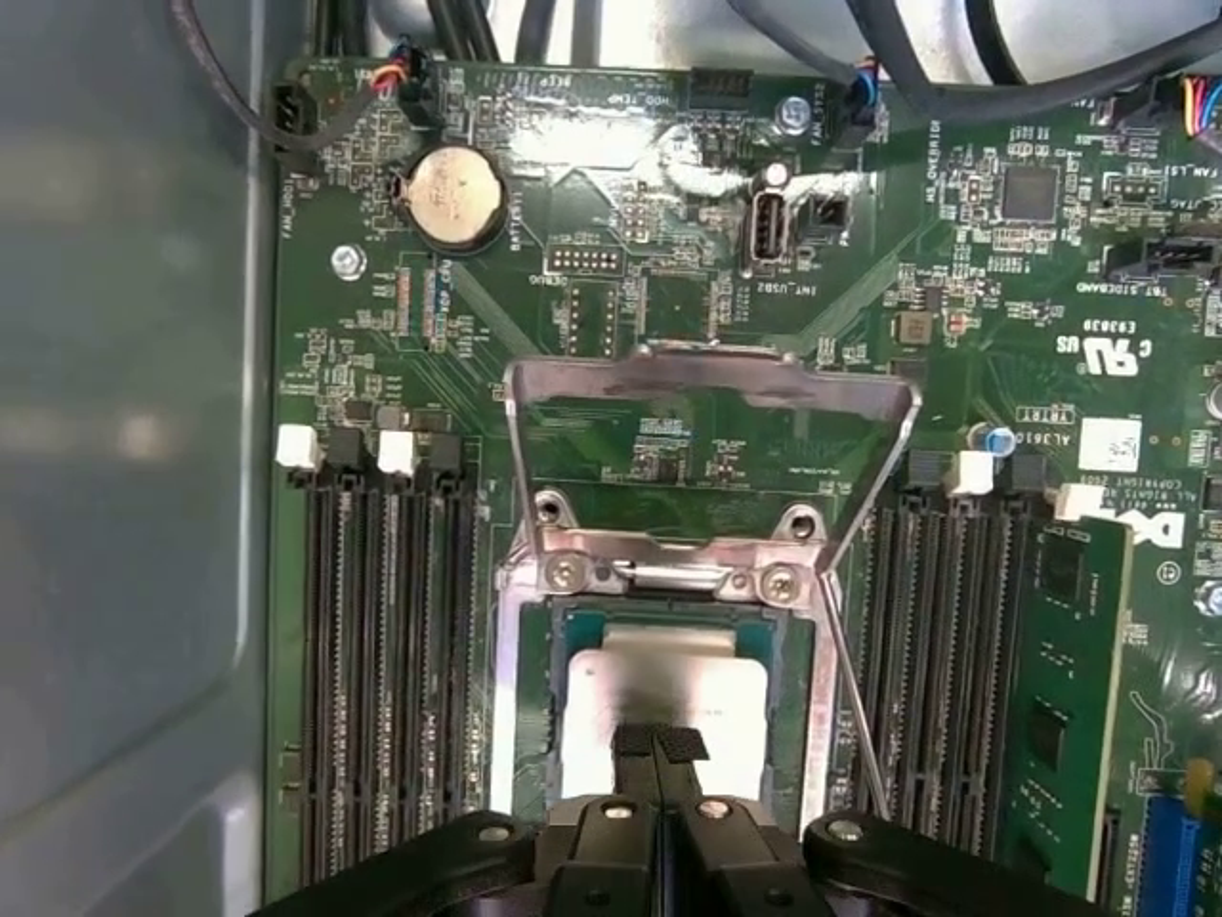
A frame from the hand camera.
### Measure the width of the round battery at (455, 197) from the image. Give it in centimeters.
about 2.2 cm

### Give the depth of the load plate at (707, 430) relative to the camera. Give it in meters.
about 0.167 m

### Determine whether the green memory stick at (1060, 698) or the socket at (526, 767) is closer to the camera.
the green memory stick

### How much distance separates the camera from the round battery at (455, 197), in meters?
about 0.159 m

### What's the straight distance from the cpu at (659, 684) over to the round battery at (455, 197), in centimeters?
about 11.2 cm

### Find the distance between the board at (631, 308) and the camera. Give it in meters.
about 0.165 m

